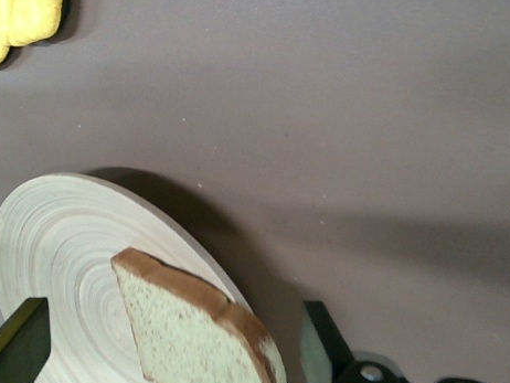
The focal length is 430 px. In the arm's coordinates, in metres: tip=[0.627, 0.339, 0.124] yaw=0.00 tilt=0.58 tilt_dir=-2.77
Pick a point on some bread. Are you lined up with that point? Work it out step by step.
Bread: at (208, 351)
Where the gripper would land: (290, 197)
Offset right in the picture ~ -0.034 m
Offset up in the picture ~ -0.098 m
Picture right, in the arm's axes = (cos(yaw), sin(yaw)) = (cos(0.00), sin(0.00)) = (1.000, 0.000)
Picture up, in the arm's axes = (-sin(yaw), cos(yaw)) = (0.000, 1.000)
Move = offset right * picture right + offset up * picture up = -0.034 * (1.000, 0.000) + (-0.098) * (0.000, 1.000) = (-0.034, -0.098) m
Goal = tip + move = (0.627, 0.339) + (-0.034, -0.098) = (0.593, 0.241) m
Distance to move = sqrt((-0.034)**2 + (-0.098)**2) = 0.104 m
Lined up (within 0.02 m)? 0.104 >= 0.02, so no
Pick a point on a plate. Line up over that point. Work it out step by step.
Plate: at (61, 229)
Where the gripper would land: (290, 197)
Offset right in the picture ~ -0.196 m
Offset up in the picture ~ -0.065 m
Picture right, in the arm's axes = (cos(yaw), sin(yaw)) = (cos(0.00), sin(0.00)) = (1.000, 0.000)
Picture up, in the arm's axes = (-sin(yaw), cos(yaw)) = (0.000, 1.000)
Move = offset right * picture right + offset up * picture up = -0.196 * (1.000, 0.000) + (-0.065) * (0.000, 1.000) = (-0.196, -0.065) m
Goal = tip + move = (0.627, 0.339) + (-0.196, -0.065) = (0.431, 0.274) m
Distance to move = sqrt((-0.196)**2 + (-0.065)**2) = 0.206 m
Lined up before the move (within 0.02 m)? 0.206 >= 0.02, so no
